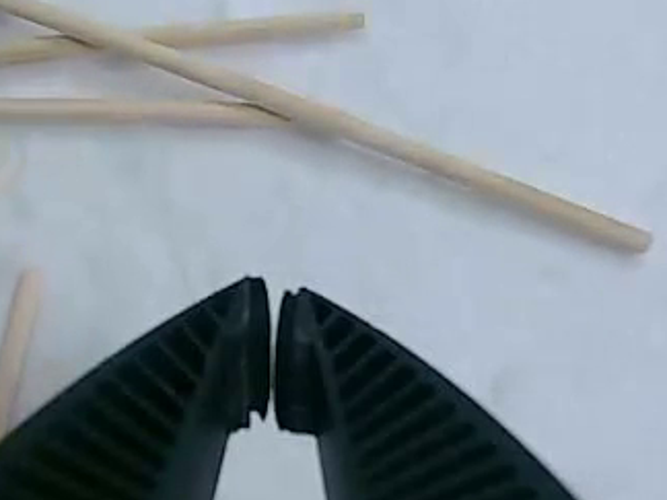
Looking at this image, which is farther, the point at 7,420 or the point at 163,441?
the point at 7,420

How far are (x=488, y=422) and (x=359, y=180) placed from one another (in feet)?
0.39

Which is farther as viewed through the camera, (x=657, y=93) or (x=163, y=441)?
(x=657, y=93)

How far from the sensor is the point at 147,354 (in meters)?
0.12

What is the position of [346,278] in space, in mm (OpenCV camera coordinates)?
(3, 6, 209)

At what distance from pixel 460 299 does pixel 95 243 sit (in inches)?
3.37

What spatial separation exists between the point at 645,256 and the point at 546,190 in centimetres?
2.6

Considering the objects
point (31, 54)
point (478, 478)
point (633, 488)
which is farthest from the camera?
point (31, 54)

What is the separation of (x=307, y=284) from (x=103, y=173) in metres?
0.06

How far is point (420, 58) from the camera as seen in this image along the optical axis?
226 millimetres

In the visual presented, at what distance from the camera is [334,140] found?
0.22 metres

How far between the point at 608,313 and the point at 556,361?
0.01 m

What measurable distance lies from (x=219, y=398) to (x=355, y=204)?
104 millimetres

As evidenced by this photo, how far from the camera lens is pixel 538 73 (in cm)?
22.1

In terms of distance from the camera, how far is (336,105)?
224 millimetres

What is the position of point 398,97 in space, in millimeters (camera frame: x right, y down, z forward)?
(16, -37, 223)

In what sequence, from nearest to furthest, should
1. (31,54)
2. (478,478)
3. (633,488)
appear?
(478,478) < (633,488) < (31,54)

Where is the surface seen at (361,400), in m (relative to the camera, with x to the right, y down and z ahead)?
(0.003, 0.018, 0.110)

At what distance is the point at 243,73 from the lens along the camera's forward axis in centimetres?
23.0

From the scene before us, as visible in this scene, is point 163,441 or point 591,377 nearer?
point 163,441

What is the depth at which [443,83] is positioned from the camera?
0.22 m

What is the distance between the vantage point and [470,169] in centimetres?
21.4

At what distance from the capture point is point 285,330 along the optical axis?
0.433ft
